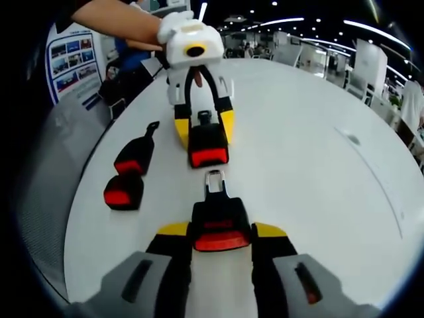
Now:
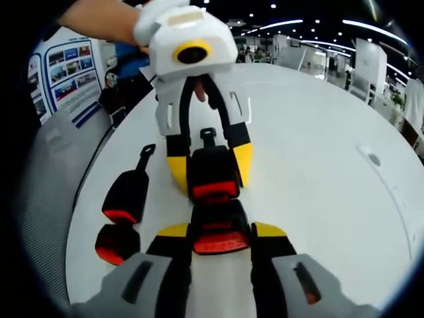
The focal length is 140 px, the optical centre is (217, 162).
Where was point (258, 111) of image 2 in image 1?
[248, 98]
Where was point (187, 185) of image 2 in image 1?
[188, 145]
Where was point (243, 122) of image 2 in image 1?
[228, 96]
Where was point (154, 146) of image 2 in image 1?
[158, 122]
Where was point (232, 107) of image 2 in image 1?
[220, 87]
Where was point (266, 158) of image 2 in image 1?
[250, 129]
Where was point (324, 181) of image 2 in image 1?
[300, 147]
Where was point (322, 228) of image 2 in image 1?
[298, 180]
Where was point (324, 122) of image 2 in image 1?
[307, 108]
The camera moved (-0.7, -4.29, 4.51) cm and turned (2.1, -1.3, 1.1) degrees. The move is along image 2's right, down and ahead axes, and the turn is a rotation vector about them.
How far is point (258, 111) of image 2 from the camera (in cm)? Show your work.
Same point in image 1: (248, 98)
Lens distortion: too large to triangulate
Depth ≈ 29.4 cm
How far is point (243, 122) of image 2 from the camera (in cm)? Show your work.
Same point in image 1: (228, 96)
Lens distortion: too large to triangulate
Depth ≈ 13.5 cm
